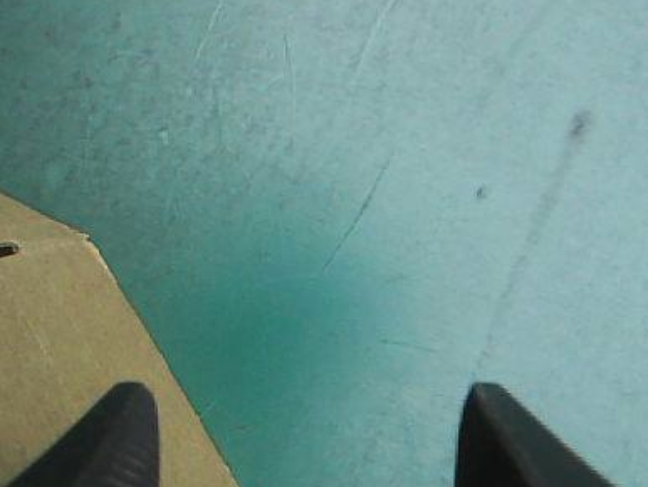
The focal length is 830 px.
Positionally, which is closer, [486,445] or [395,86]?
[486,445]

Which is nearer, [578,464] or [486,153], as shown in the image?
[578,464]

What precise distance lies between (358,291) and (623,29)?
11.8cm

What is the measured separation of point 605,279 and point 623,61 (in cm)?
7.0

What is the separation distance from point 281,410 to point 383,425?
0.109 ft

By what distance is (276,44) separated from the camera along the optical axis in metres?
0.261

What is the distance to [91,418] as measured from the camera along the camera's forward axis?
0.343 feet

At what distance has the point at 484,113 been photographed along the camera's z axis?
0.266 metres

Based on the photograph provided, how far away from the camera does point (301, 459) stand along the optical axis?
268 millimetres

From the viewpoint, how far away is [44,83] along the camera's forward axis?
0.845ft

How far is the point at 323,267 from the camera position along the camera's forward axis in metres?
0.266

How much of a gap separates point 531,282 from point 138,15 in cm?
15.1

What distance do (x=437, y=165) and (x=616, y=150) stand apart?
2.27 inches

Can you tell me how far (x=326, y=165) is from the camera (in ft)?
0.866

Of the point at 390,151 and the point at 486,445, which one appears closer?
the point at 486,445

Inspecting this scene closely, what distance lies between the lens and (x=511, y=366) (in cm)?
27.1

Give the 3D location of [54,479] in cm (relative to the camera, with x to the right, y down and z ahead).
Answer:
(-2.9, 2.5, 9.0)

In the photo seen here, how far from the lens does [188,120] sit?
0.261 meters

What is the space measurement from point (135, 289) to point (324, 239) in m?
0.063

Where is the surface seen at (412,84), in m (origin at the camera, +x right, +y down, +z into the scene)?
(0.028, -0.051, 0.264)

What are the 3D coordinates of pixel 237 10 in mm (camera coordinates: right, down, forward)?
(-27, -74, 260)
